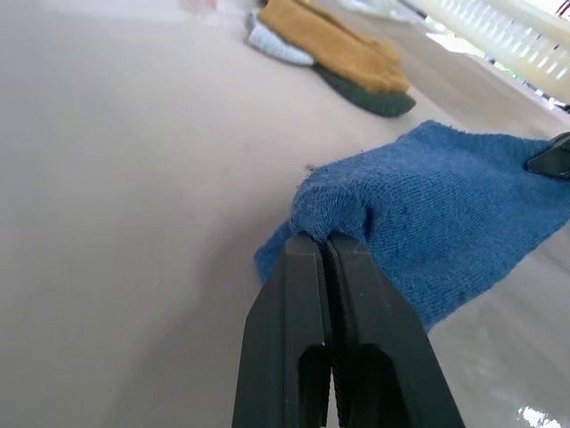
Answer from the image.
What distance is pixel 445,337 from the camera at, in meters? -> Roughly 0.129m from the viewpoint.
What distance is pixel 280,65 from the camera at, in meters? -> Roughly 0.264m from the viewpoint.
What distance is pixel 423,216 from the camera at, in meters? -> Roughly 0.119m from the viewpoint.
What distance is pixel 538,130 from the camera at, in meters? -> Roughly 0.392m from the viewpoint.
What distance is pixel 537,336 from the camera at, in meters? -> Roughly 0.153m from the viewpoint.
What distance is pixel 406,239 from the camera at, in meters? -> Roughly 0.116m from the viewpoint.
